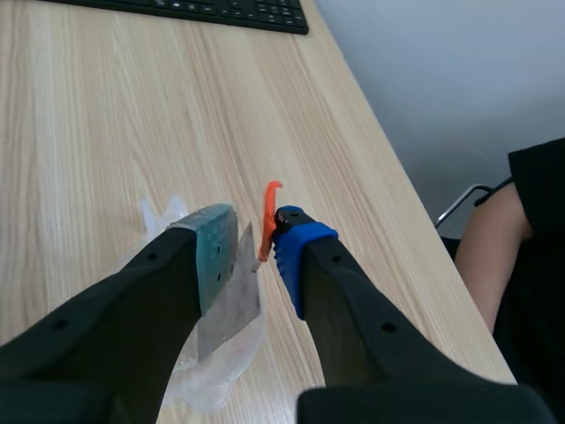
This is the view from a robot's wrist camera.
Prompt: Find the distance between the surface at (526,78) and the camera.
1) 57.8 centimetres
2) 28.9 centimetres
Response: 1

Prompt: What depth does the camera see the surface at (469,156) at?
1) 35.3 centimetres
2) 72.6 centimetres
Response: 2

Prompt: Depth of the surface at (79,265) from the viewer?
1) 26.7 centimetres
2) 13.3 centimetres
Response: 1

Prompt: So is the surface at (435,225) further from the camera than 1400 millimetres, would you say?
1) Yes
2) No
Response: 2

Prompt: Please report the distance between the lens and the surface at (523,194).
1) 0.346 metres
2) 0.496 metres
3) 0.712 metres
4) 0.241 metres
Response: 2

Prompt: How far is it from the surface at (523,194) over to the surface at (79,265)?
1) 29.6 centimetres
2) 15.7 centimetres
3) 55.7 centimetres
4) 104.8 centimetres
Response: 3

